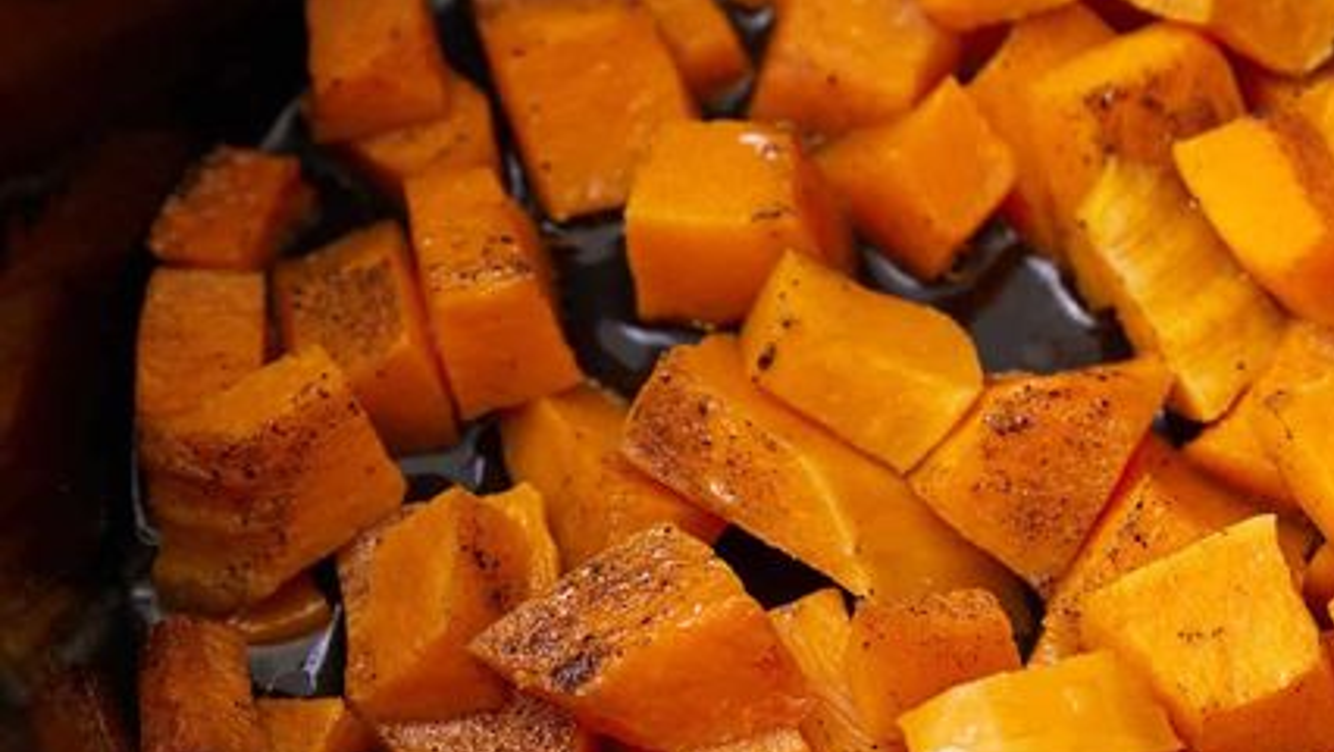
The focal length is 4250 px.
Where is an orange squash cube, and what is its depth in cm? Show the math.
Position in the image: (787, 477)
Opposite edges: (643, 386), (991, 584)
Size in the image = sqrt((991 - 643)^2 + (584 - 386)^2) = 400 px
Physical size ≈ 4.0 cm
Distance from the camera = focal length * physical size / size in the image = 4250 * 4.0 / 400 = 42.5 cm
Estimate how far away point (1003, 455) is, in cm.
42.3
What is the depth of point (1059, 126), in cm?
45.1
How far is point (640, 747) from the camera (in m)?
0.410
